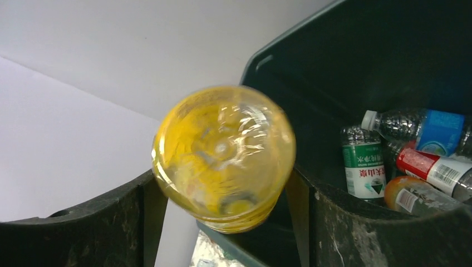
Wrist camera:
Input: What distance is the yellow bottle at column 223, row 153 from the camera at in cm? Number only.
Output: 10.6
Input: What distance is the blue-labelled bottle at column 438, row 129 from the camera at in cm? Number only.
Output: 31.8
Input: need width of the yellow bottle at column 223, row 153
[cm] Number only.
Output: 6.0
